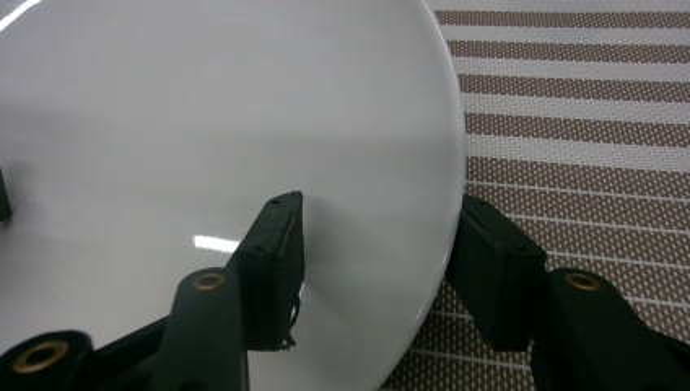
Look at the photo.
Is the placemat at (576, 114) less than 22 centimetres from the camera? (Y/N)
Y
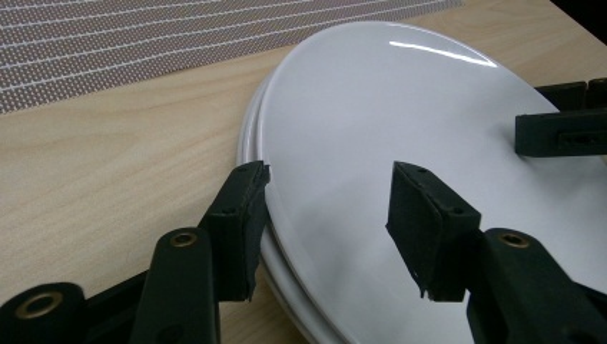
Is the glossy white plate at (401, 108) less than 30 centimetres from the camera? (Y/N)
Y
